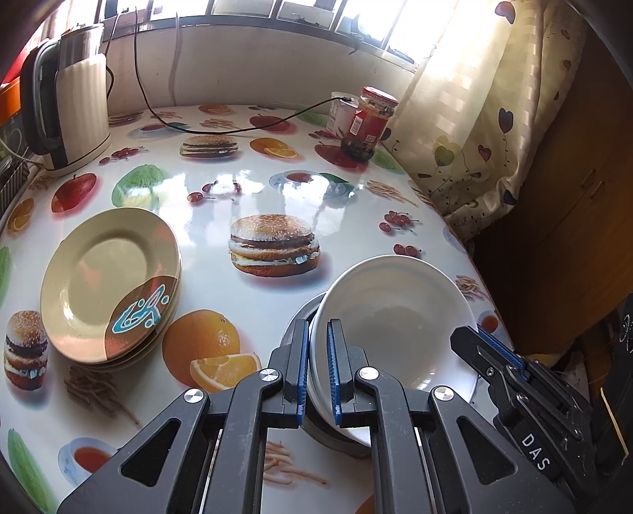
From the camera, how far is the spot at pixel x=313, y=193?
A: 0.32 m
B: 0.21 m
Answer: A
What's the depth of the spot at pixel x=520, y=225 in this frame?
A: 0.68 m
B: 1.37 m
C: 2.75 m
Answer: A
Using depth, how far is the spot at pixel x=149, y=275 from the spot at pixel x=502, y=127?
A: 0.73 m
B: 1.25 m
Answer: A
what is distance between the spot at pixel x=520, y=225 and the spot at pixel x=196, y=380
A: 2.57 m
B: 1.65 m
C: 1.06 m
D: 4.01 m
Answer: C
Estimate how far the spot at pixel x=415, y=148 lies from the spot at pixel x=445, y=172 in the physical scene.
A: 0.01 m
B: 0.02 m
C: 0.10 m
D: 0.05 m
Answer: C
Depth of the spot at pixel x=415, y=148 from the viewer?
A: 0.77 m
B: 1.17 m
C: 0.51 m
Answer: C
Would the spot at pixel x=196, y=380 be more than 0.09 m from the camera in this shot?
A: No
B: Yes
Answer: B
depth of the spot at pixel x=149, y=275
A: 0.25 m
B: 0.10 m
C: 0.16 m
D: 0.38 m
Answer: C
